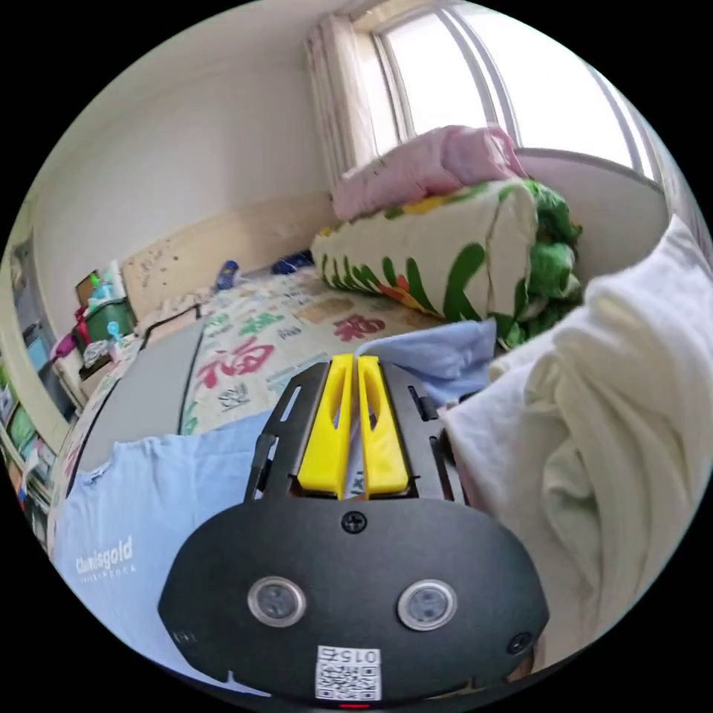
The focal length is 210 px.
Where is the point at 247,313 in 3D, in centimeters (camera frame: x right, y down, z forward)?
(-52.9, -23.2, 92.2)

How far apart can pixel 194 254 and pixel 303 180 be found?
141.3cm

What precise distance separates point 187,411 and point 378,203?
3.206ft

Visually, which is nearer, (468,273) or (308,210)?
(468,273)

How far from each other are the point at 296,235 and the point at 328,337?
198.2cm

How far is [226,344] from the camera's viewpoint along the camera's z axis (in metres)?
0.66

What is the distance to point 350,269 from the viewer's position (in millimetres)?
740

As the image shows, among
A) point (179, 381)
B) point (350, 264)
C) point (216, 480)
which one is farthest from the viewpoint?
point (350, 264)

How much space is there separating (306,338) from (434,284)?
37.8 cm

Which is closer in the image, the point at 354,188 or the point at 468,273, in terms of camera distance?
the point at 468,273

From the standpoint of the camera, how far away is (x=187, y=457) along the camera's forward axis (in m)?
0.30

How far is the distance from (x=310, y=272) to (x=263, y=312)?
0.72m

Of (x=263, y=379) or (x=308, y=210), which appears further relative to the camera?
(x=308, y=210)

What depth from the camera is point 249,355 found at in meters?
0.56

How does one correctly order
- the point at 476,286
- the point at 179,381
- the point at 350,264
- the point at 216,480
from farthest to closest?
the point at 350,264 → the point at 179,381 → the point at 476,286 → the point at 216,480

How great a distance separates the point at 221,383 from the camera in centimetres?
46.8

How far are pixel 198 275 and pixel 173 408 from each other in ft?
6.27

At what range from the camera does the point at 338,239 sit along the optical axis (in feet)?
2.74

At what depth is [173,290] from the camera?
1.55 meters

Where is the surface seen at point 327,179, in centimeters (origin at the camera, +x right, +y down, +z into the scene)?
(-34.3, -211.8, 190.2)

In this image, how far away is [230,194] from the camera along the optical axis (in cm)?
150.9

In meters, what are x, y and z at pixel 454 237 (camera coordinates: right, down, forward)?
(0.212, -0.268, 0.382)

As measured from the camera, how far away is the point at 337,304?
2.654ft
